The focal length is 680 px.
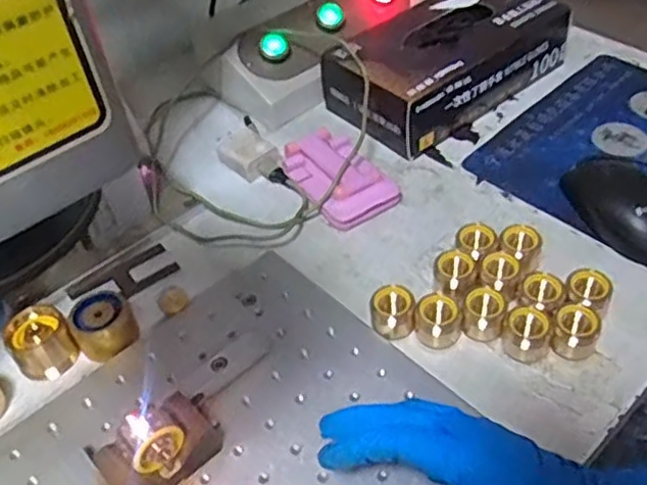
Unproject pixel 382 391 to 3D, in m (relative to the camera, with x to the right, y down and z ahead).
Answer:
(0.039, 0.097, 0.448)

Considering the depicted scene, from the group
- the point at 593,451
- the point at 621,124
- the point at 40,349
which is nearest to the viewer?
the point at 593,451

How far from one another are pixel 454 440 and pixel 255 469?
125mm

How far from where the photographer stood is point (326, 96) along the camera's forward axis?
0.656m

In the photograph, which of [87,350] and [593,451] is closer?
[593,451]

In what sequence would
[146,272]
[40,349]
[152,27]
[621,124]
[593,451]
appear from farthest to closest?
[152,27] > [621,124] > [146,272] > [40,349] > [593,451]

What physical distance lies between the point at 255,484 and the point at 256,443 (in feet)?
0.088

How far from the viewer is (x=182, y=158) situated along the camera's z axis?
638 millimetres

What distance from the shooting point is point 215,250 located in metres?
0.549

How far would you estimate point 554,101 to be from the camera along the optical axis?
0.658 metres

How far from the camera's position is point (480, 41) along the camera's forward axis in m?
0.622

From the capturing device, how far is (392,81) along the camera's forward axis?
585 millimetres

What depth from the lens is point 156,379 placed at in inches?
18.39

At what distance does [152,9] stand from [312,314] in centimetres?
53.7

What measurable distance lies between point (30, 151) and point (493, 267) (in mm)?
373

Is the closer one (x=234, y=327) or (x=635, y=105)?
(x=234, y=327)

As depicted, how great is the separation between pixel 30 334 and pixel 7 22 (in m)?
0.367

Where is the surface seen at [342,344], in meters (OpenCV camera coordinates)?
(0.014, 0.070, 0.476)

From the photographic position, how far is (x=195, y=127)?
2.200 feet

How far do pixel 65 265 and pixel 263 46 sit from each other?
274 millimetres

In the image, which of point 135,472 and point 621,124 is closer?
point 135,472

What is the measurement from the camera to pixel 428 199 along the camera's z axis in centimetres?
57.9

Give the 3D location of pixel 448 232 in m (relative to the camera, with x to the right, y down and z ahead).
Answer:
(0.102, -0.008, 0.550)
